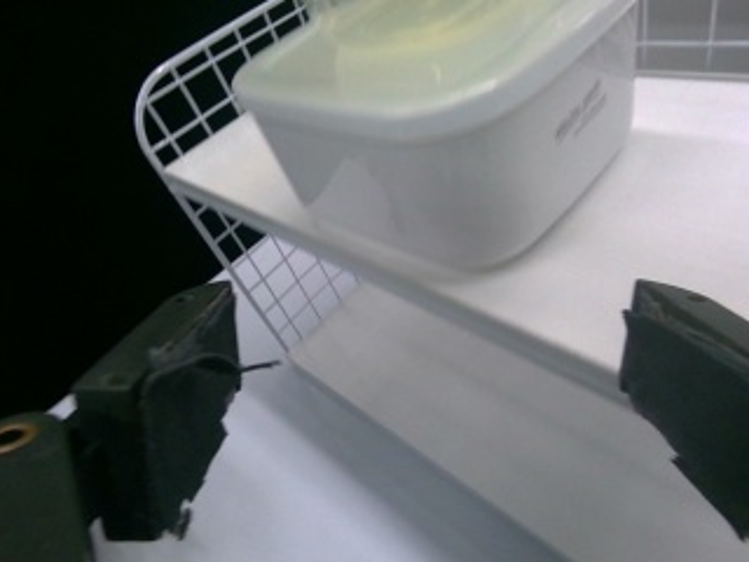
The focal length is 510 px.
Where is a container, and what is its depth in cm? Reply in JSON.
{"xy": [455, 153], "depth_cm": 13.7}
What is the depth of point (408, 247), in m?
0.184
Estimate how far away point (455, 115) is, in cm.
12.8
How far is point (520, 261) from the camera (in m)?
0.170
